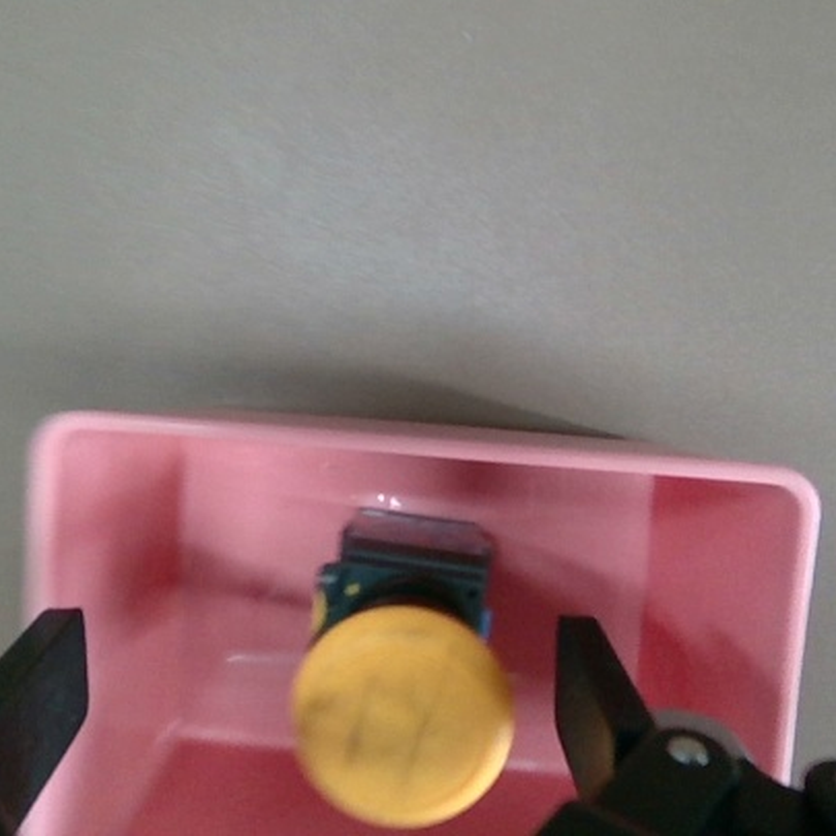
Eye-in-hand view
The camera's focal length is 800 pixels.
What's the depth of the pink box located at (190, 527) in this frame?
Somewhere near 217 mm.
Where does the pink box located at (190, 527) sit laterally compared with the fingertips?
Probably 40 mm to the left.
Straight-line distance, gripper fingertips to the yellow button located at (401, 692)?
approx 33 mm
Vertical misalignment, gripper frame, to the pink box located at (190, 527): how much and which way?
Roughly 4 mm up.
